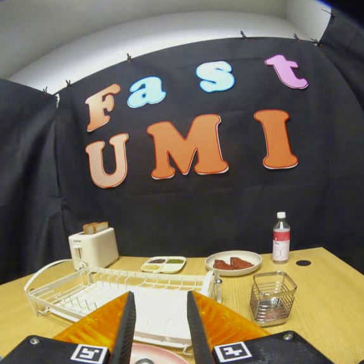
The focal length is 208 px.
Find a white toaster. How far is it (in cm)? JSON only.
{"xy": [93, 246], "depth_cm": 69.6}
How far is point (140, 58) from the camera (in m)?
0.917
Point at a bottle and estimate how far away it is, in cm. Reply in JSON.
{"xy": [281, 237], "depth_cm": 56.2}
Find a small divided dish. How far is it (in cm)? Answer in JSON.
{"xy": [163, 264], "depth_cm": 71.4}
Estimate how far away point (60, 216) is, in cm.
112.7
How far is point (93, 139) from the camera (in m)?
1.072
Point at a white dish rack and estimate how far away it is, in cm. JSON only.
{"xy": [76, 292], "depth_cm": 50.6}
